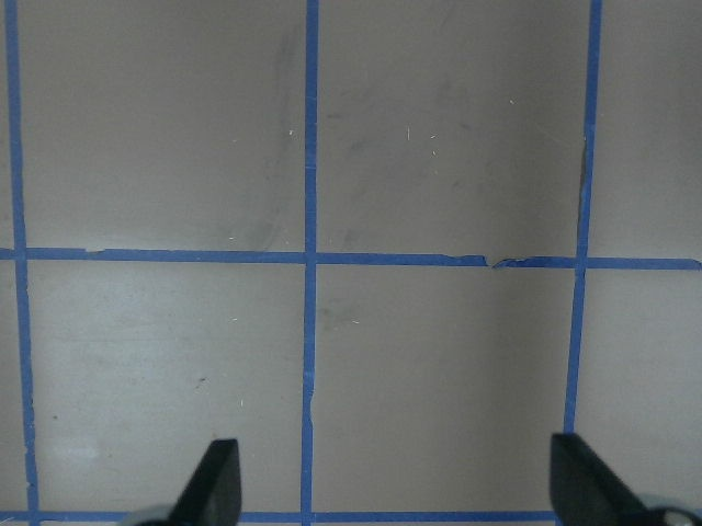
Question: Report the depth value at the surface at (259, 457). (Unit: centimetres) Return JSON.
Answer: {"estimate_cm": 45.8}

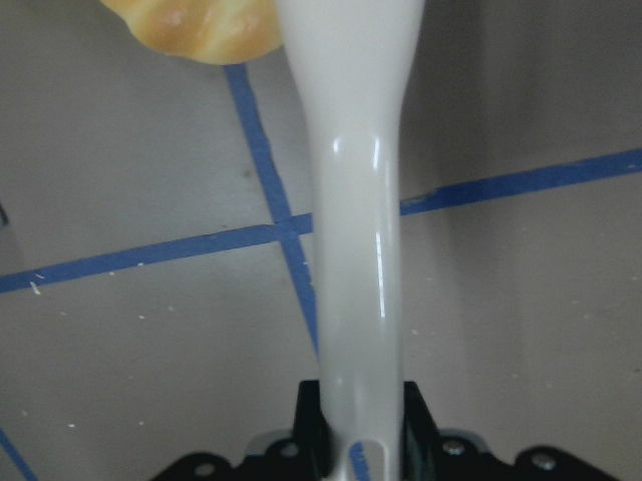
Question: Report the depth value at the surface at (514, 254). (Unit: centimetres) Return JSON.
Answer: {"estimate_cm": 21.1}

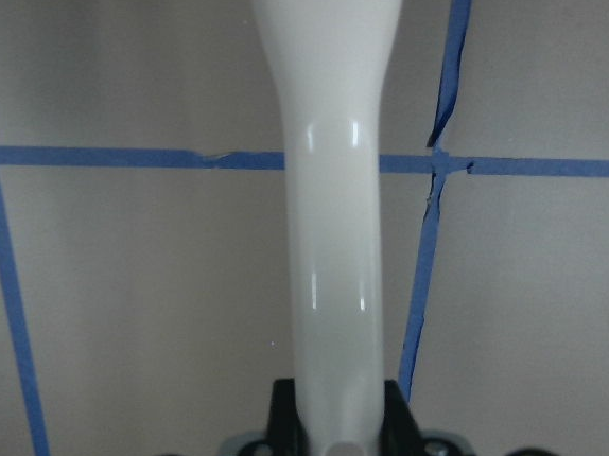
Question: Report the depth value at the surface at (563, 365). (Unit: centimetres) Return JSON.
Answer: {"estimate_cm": 33.3}

